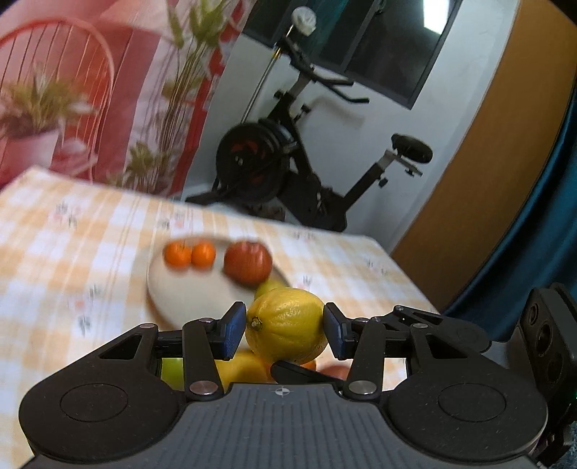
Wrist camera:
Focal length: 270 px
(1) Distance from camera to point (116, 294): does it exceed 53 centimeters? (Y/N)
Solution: N
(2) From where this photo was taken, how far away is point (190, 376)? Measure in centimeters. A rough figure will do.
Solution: 6 centimeters
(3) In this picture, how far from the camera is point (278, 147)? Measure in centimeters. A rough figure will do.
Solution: 130 centimeters
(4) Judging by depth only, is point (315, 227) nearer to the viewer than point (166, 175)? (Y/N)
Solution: N
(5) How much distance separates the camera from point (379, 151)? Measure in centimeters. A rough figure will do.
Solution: 136 centimeters
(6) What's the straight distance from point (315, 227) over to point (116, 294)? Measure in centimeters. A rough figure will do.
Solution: 122 centimeters
